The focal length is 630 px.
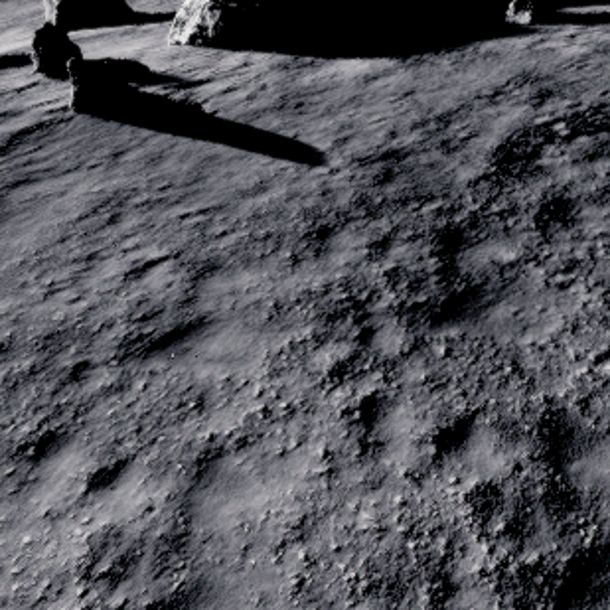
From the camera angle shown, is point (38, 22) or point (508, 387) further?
point (38, 22)

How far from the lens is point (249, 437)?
7.74 m

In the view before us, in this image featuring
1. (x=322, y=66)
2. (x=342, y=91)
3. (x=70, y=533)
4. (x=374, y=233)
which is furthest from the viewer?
(x=322, y=66)

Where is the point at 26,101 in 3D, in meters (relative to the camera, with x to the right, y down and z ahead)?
(-8.04, -5.85, 17.50)

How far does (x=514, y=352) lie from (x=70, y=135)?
38.9 feet

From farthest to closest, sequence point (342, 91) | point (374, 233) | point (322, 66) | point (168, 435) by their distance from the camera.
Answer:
point (322, 66) > point (342, 91) > point (374, 233) > point (168, 435)

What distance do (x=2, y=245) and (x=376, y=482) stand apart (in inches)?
328

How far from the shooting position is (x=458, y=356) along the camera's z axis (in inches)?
340

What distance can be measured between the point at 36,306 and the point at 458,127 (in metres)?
9.60

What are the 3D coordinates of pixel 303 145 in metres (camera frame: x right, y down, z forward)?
(-0.09, -3.52, 13.91)

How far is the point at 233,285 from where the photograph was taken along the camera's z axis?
10129 mm

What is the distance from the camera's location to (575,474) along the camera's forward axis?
7.13 m

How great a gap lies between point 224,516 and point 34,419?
120 inches

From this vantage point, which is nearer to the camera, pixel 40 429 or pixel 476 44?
pixel 40 429

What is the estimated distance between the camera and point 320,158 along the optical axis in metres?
13.4

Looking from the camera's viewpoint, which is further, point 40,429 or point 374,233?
point 374,233

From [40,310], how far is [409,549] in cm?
672

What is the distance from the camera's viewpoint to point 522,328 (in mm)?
8979

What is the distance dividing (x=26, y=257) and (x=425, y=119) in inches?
359

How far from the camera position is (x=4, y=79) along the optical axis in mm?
20167

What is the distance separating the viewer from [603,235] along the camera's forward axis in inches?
416

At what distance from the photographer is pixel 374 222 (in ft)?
37.3

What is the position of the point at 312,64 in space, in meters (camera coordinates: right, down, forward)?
(0.17, -7.23, 18.99)
